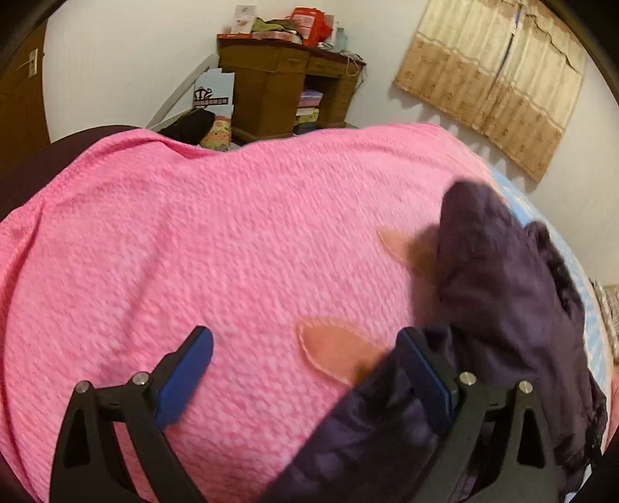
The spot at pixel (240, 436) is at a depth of 8.1 centimetres.
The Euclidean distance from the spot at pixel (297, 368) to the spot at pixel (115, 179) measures 20.7 centimetres.
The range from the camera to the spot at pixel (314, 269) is 14.4 centimetres.
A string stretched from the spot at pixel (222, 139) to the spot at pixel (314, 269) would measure 146.6 centimetres.
